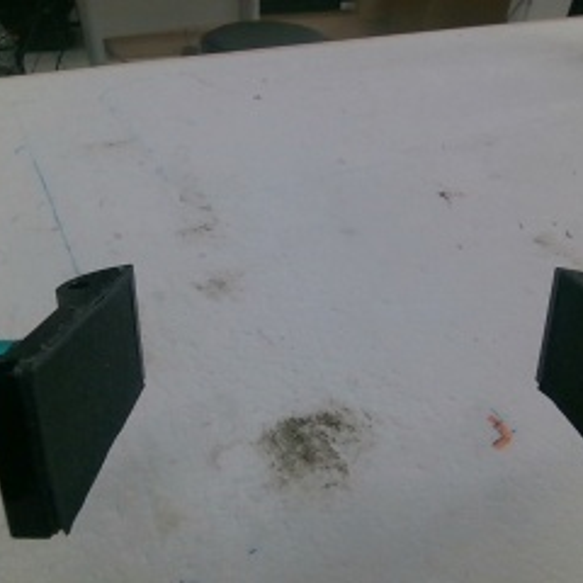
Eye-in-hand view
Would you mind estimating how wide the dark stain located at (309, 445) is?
2.7 cm.
